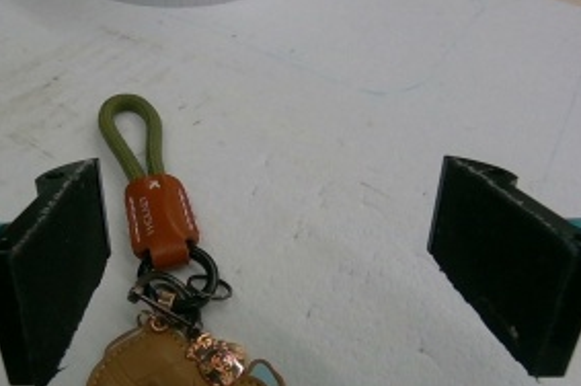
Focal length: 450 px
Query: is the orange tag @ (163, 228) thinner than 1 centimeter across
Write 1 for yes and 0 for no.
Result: 0
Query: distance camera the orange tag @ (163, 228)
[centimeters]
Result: About 15.5 centimeters.
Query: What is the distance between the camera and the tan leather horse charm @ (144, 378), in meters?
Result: About 0.124 meters.
